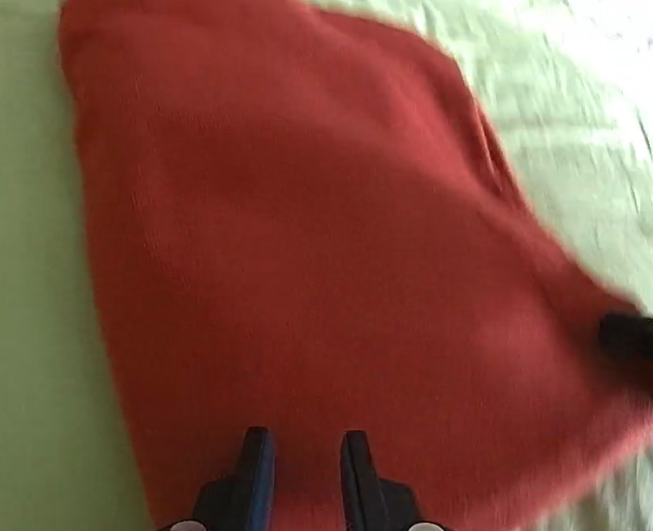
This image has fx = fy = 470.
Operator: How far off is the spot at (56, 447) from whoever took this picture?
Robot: 12.6 centimetres, roughly.
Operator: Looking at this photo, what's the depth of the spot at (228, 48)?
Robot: It's roughly 19.7 centimetres from the lens.
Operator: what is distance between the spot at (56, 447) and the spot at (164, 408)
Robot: Estimated: 4.4 centimetres.
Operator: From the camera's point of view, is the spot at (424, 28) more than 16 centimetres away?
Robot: yep
